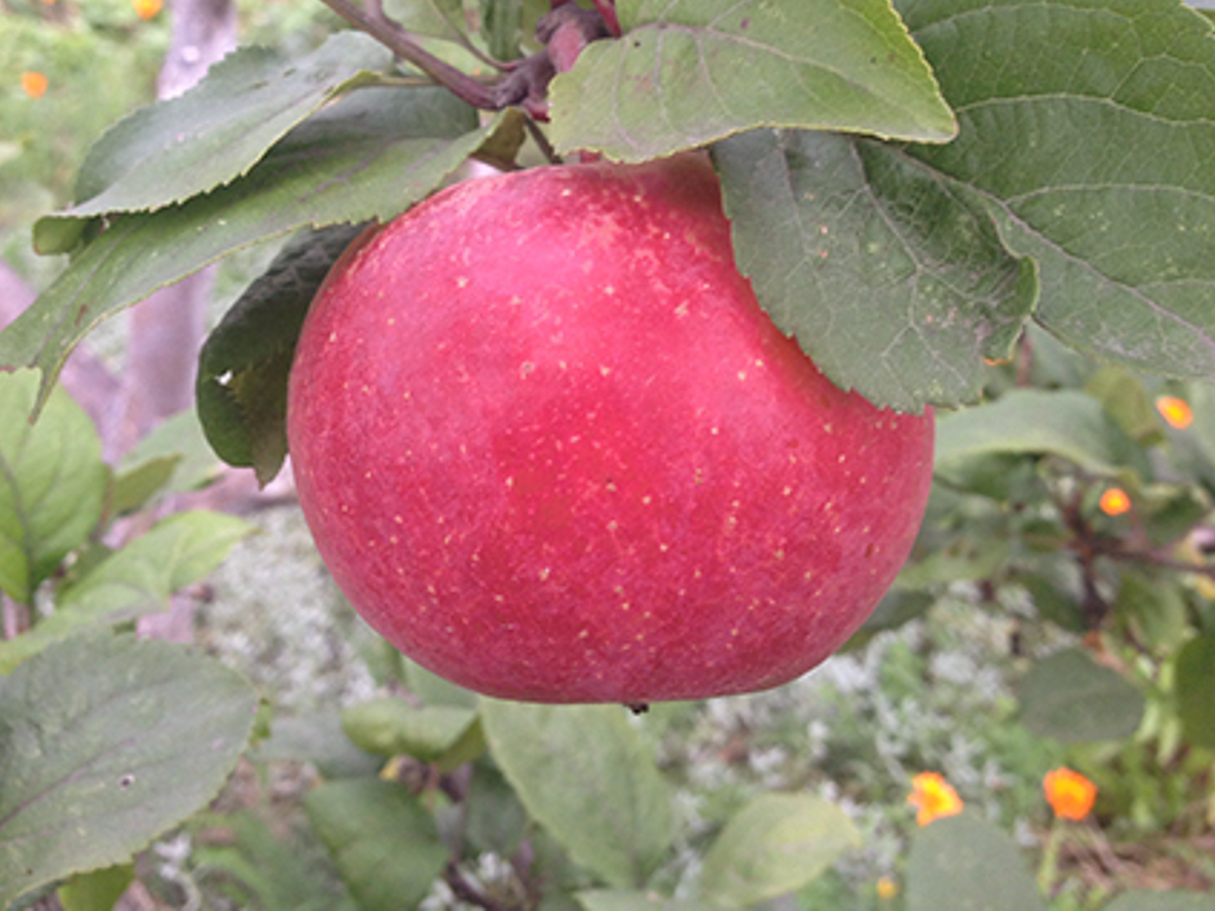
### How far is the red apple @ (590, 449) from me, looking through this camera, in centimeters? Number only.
21.9

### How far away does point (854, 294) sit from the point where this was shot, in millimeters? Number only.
218

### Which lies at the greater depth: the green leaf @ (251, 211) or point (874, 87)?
green leaf @ (251, 211)

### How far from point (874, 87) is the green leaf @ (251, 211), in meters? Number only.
0.078

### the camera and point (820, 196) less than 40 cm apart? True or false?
true

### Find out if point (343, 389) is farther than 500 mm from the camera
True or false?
false

